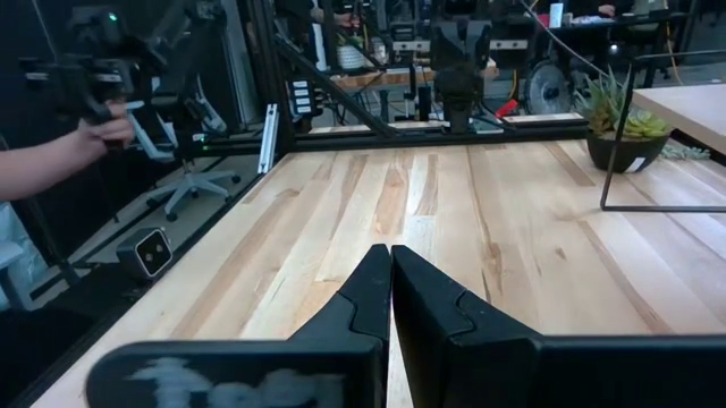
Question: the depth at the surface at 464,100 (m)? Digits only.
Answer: 0.699

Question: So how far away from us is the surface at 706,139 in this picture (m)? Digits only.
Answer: 0.270

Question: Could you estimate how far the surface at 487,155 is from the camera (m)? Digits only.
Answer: 0.661

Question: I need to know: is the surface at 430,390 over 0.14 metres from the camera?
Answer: Nope.

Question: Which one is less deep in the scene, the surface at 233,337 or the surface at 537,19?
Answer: surface at 233,337

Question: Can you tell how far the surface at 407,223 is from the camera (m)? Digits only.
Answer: 0.483

